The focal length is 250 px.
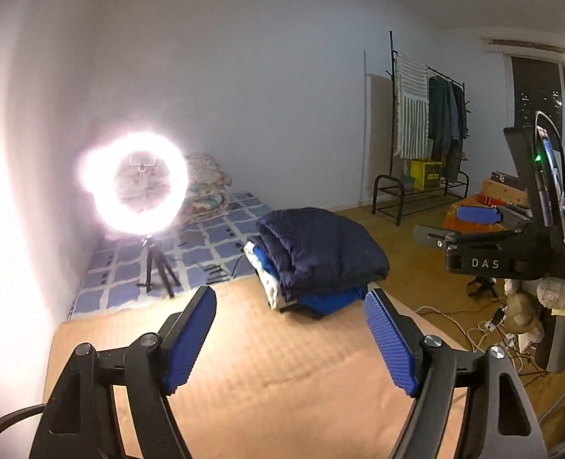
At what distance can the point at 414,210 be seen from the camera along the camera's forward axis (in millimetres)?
2243

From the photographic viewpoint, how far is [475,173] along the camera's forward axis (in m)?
2.362

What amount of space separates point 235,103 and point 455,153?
2197 millimetres

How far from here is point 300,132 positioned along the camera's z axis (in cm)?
184.4

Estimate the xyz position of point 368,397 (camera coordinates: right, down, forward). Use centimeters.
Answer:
(15.5, 31.0, 35.6)

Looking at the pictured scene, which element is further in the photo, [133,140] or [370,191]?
[370,191]

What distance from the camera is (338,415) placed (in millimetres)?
332

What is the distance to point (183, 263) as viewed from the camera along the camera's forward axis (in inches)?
33.81

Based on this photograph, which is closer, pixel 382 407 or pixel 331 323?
pixel 382 407

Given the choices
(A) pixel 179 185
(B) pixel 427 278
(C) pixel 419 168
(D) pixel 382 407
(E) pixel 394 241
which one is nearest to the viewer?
(D) pixel 382 407

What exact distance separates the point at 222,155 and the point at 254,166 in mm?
258

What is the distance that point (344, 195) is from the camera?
89.52 inches

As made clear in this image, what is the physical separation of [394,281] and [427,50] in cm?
294.2

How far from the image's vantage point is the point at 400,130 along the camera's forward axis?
1.849 metres

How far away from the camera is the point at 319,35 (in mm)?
1584

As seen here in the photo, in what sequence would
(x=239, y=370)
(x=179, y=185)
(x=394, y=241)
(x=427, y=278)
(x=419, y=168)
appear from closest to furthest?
(x=239, y=370) < (x=179, y=185) < (x=427, y=278) < (x=394, y=241) < (x=419, y=168)

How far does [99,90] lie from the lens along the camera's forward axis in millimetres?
1035

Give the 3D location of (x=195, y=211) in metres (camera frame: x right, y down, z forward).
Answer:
(-0.444, -0.093, 1.214)

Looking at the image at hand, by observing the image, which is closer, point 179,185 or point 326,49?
point 179,185

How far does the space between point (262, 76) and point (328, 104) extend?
627mm

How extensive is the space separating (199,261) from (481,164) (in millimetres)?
3217

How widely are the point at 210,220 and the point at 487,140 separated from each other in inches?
123.37

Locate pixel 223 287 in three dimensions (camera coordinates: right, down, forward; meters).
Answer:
(-0.174, 0.171, 0.704)
